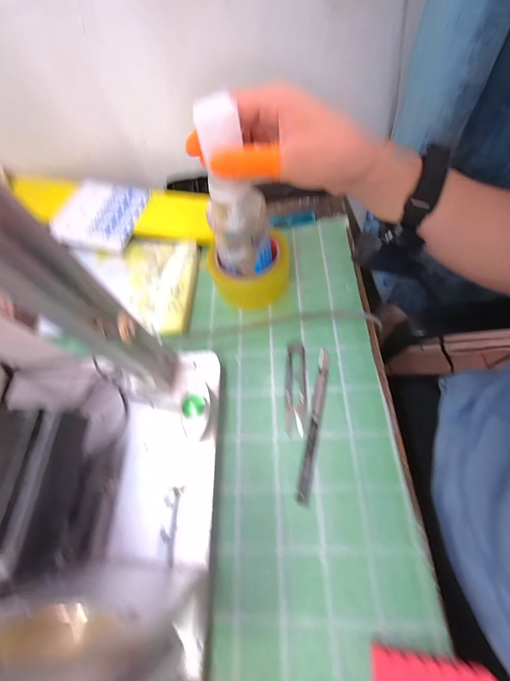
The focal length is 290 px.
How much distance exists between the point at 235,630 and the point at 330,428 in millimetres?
181

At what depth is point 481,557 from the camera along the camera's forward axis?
0.27 m

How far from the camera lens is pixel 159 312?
368mm

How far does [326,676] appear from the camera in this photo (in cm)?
21.4

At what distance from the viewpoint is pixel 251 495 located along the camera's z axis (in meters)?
0.28

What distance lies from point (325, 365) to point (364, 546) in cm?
16.7

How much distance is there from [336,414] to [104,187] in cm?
46.2

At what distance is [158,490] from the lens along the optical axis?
268 mm

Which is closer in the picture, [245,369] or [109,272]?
[245,369]

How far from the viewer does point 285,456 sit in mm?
290

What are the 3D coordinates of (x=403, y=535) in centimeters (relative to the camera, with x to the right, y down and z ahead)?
(12.7, 16.7, 24.8)

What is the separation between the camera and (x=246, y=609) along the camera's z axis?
238 mm

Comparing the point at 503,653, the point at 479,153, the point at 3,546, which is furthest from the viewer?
the point at 479,153

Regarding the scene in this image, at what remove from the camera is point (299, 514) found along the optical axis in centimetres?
26.7

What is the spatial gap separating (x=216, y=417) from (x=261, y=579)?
0.14 m

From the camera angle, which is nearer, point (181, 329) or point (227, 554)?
point (227, 554)

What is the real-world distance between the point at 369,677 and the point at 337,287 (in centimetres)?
35.3

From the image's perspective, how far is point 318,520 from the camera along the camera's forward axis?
0.26 metres

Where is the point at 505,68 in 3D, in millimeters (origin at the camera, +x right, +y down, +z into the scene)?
(287, -312, 333)

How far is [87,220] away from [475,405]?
1.843 feet

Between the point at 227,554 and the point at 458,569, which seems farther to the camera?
the point at 458,569

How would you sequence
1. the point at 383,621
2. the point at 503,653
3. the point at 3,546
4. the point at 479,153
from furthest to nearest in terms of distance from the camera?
1. the point at 479,153
2. the point at 503,653
3. the point at 383,621
4. the point at 3,546

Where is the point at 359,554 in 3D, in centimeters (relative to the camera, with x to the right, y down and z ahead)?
(8.9, 18.2, 24.7)
